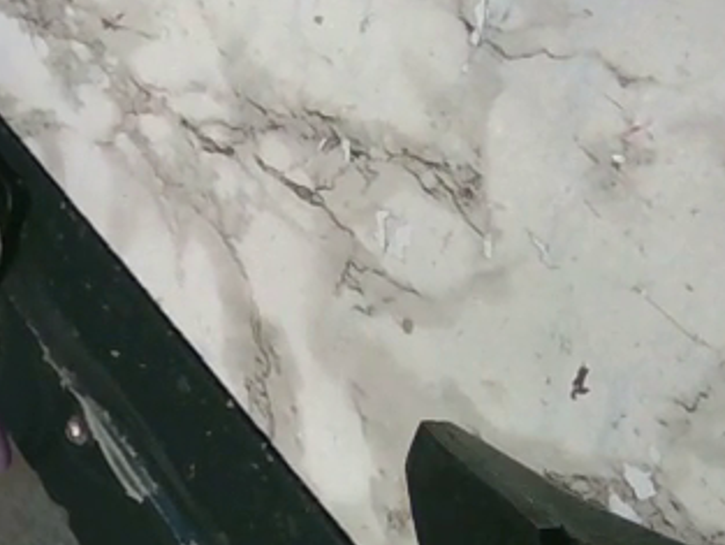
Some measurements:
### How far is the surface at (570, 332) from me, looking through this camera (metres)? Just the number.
0.256

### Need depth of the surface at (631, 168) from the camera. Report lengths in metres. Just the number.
0.241

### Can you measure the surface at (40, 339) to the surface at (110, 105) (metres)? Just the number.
0.115

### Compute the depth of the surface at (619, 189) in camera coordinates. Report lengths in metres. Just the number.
0.244

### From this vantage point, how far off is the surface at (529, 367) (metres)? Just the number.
0.264

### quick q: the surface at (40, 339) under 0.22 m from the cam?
No.

